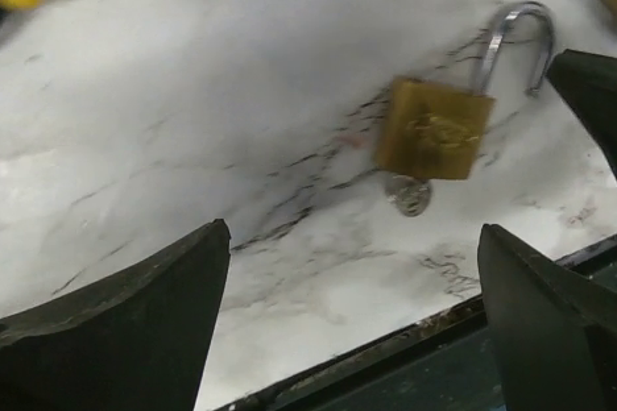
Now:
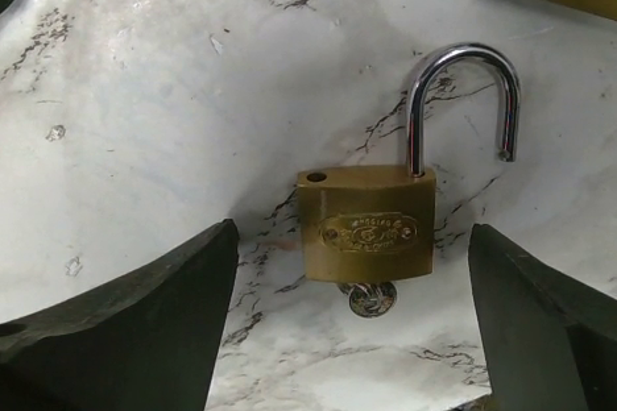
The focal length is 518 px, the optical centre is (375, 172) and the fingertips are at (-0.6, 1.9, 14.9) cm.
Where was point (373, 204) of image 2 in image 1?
[453, 110]
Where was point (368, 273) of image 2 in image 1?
[431, 169]
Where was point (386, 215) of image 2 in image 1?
[459, 121]
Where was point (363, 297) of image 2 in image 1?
[410, 196]
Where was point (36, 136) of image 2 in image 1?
out of view
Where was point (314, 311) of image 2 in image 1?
[355, 211]
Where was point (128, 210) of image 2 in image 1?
[230, 83]
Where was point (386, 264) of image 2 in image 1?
[447, 163]
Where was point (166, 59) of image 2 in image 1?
out of view
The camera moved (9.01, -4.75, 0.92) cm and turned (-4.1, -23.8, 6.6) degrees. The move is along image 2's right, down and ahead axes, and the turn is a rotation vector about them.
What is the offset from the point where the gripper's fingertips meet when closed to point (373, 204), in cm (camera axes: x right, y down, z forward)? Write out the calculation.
Same point in image 1: (453, 110)
Lens distortion: small
Corrected for the turn = (453, 110) rotated by (4.1, 23.8, -6.6) degrees = (693, 34)
Shift in x = 693 − 373 = 320 px
Pixels from centre = 693 − 375 = 318 px
Depth = (focal length × move right − pixels from centre × move ahead) ÷ shift = (518 × 9.01 − 318 × 0.92) ÷ 320 = (4667.18 − 292.56) ÷ 320 = 4374.62 ÷ 320 = 13.7 cm
Right of the camera = (x − centre x) × depth ÷ focal length = (373 − 375) × 13.7 ÷ 518 = -0.1 cm
Down from the camera = (y − centre y) × depth ÷ focal length = (204 − 172) × 13.7 ÷ 518 = 0.8 cm
Offset = (right, down, depth) − fingertips = (-0.1, 0.8, 13.7) − (-0.6, 1.9, 14.9) = (0.5, -1.1, -1.2) cm
Would closing now pinch that exact spot? maybe
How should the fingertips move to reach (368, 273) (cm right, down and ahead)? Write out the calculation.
Same point in image 1: (431, 169)
Lens distortion: small
Corrected for the turn = (431, 169) rotated by (4.1, 23.8, -6.6) degrees = (671, 107)
Shift in x = 671 − 368 = 303 px
Pixels from centre = 671 − 375 = 296 px
Depth = (focal length × move right − pixels from centre × move ahead) ÷ shift = (518 × 9.01 − 296 × 0.92) ÷ 303 = (4667.18 − 272.32) ÷ 303 = 4394.86 ÷ 303 = 14.5 cm
Right of the camera = (x − centre x) × depth ÷ focal length = (368 − 375) × 14.5 ÷ 518 = -0.2 cm
Down from the camera = (y − centre y) × depth ÷ focal length = (273 − 172) × 14.5 ÷ 518 = 2.8 cm
Offset = (right, down, depth) − fingertips = (-0.2, 2.8, 14.5) − (-0.6, 1.9, 14.9) = (0.4, 0.9, -0.4) cm
Would closing now pinch that exact spot? yes
